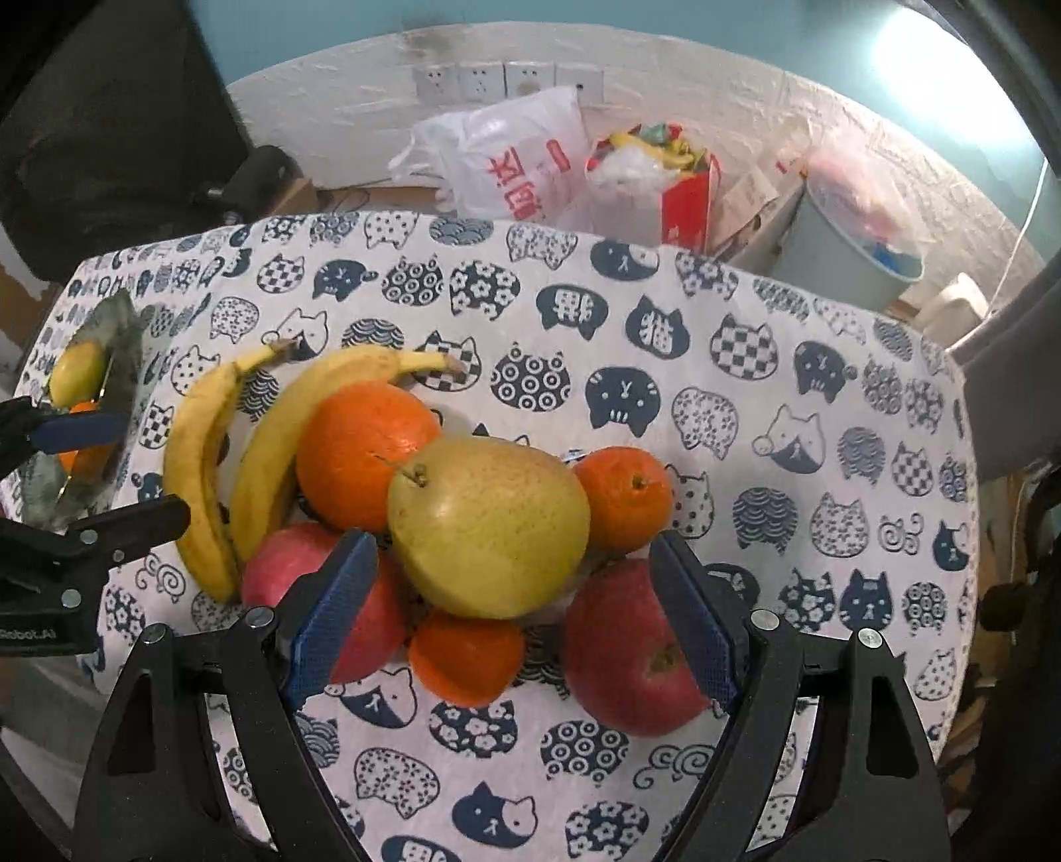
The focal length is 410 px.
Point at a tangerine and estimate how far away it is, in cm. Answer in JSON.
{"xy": [624, 498], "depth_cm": 15.3}
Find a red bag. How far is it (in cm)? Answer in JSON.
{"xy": [666, 182], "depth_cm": 42.3}
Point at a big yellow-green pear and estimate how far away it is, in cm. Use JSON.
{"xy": [488, 524], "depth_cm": 11.2}
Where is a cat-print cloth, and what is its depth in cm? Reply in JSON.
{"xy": [730, 412], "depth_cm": 19.8}
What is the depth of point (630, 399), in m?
0.206
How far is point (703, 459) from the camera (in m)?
0.194
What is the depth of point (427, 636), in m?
0.140
